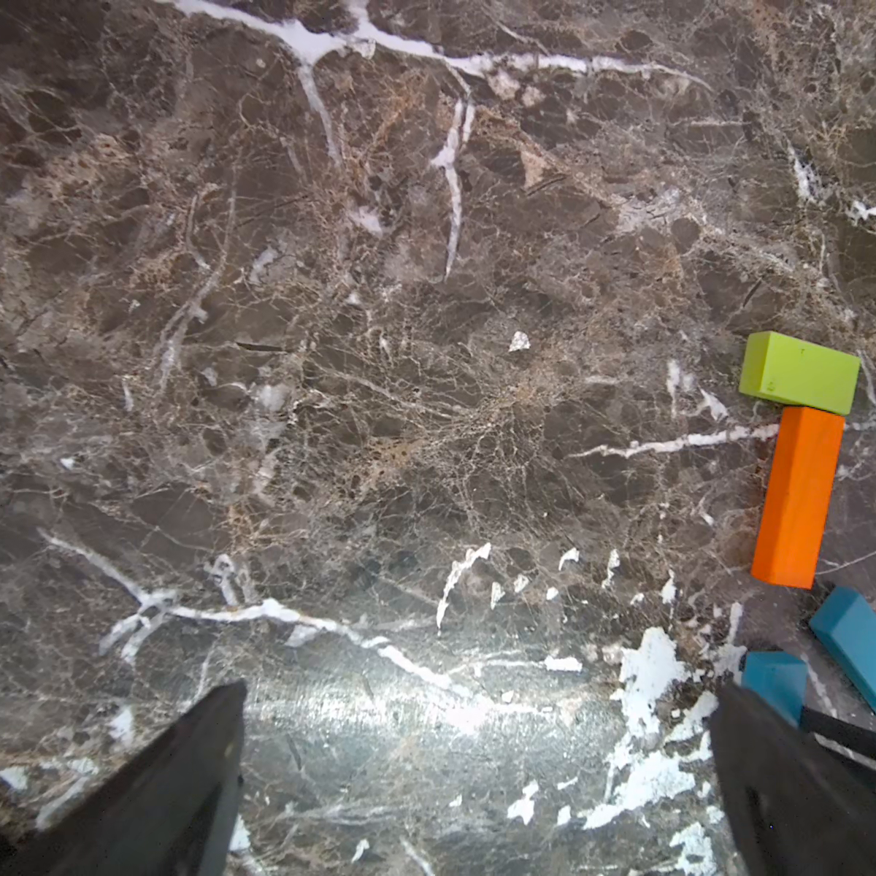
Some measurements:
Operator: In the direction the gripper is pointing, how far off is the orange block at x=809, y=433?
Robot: about 16.9 centimetres
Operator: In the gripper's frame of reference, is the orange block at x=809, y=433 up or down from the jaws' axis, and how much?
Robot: 2.6 centimetres down
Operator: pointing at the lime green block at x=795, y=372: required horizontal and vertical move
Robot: 16.3 centimetres right, 0.2 centimetres up
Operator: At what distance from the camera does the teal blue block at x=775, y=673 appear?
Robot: about 26.2 centimetres
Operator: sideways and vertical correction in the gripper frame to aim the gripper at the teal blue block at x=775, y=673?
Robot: 15.8 centimetres right, 13.6 centimetres down
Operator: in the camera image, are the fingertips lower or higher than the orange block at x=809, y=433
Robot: lower
